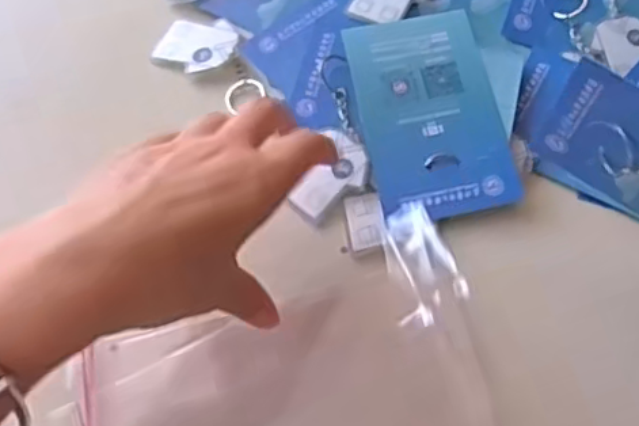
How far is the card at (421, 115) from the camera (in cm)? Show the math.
Opposite edges: (404, 19), (456, 217)
Physical size ≈ 12.2 cm
Size in the image = √((456 − 404)² + (217 − 19)²) = 205 px
Focal length ≈ 770 px
Depth = focal length × physical size ÷ size in the image = 770 × 12.2 ÷ 205 = 45.8 cm
